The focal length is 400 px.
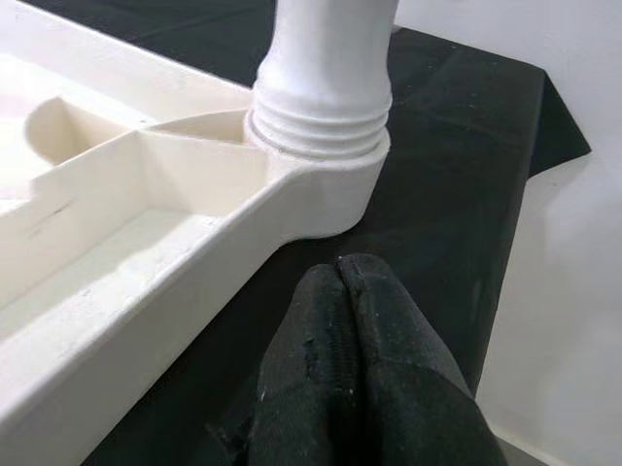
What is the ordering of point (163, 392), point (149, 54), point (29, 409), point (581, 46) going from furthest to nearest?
1. point (581, 46)
2. point (149, 54)
3. point (163, 392)
4. point (29, 409)

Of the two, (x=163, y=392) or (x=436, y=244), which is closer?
(x=163, y=392)

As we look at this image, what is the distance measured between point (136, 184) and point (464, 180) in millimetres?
197

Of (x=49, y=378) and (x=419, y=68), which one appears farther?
(x=419, y=68)

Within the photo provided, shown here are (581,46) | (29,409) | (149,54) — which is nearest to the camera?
(29,409)

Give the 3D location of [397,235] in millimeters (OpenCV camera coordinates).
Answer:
(44, 2, 211)

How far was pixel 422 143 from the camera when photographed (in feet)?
0.94

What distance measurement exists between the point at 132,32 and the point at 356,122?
0.29m

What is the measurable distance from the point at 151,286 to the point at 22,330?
0.285 ft

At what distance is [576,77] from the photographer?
395 millimetres

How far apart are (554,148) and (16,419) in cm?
46.7

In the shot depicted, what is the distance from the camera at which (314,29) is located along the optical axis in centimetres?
14.6

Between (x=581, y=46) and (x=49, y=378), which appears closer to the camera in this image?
(x=49, y=378)

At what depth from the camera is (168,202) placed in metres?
0.20

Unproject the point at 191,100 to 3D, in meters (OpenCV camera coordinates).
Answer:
(-0.065, -0.070, 0.211)

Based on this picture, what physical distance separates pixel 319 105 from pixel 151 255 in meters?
0.10

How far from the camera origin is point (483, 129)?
31.2cm

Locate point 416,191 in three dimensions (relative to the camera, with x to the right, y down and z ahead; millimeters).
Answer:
(62, -25, 242)

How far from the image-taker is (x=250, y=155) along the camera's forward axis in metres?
0.18

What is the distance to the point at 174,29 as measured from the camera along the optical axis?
372mm

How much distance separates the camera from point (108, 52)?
8.67 inches

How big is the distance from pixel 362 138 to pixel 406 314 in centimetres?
11.3

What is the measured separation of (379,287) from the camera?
77 millimetres
